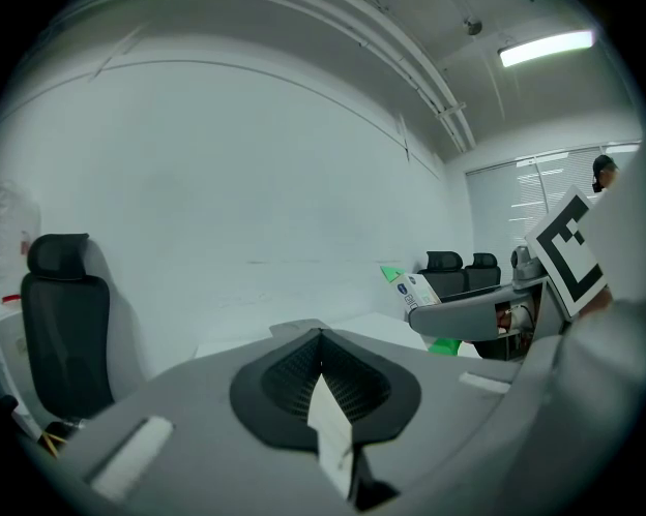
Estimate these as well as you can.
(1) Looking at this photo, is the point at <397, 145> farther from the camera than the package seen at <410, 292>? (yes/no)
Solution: yes
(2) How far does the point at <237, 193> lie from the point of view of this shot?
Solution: Maybe 55.3 centimeters.
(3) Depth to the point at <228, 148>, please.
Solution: It's 51.7 centimeters away.
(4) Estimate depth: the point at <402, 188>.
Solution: Roughly 116.7 centimeters.
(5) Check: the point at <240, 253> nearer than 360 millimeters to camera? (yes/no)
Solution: no
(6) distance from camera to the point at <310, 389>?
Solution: Its depth is about 8.8 centimeters.
